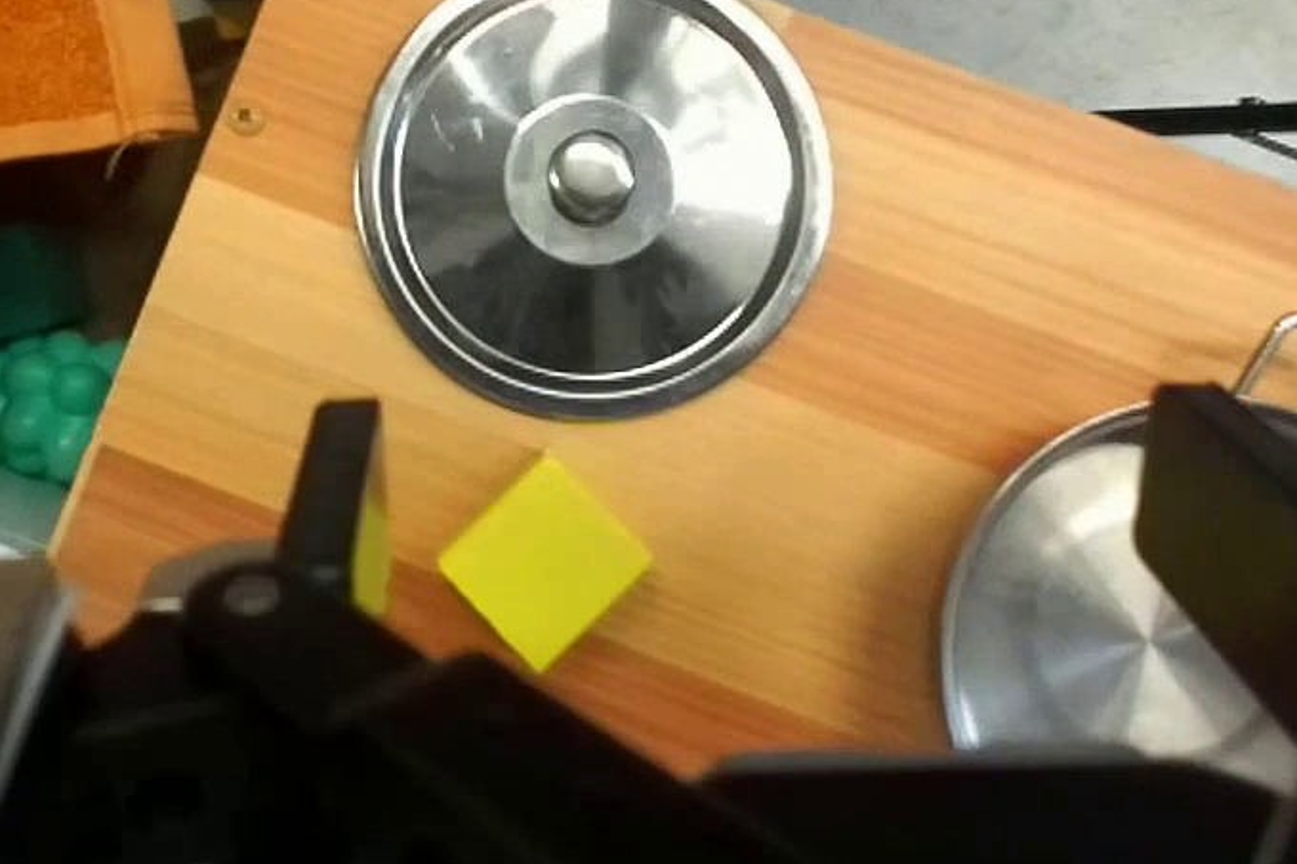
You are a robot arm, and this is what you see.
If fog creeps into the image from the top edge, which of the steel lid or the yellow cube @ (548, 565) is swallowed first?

the steel lid

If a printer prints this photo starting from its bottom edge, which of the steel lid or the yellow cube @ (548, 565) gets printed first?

the yellow cube

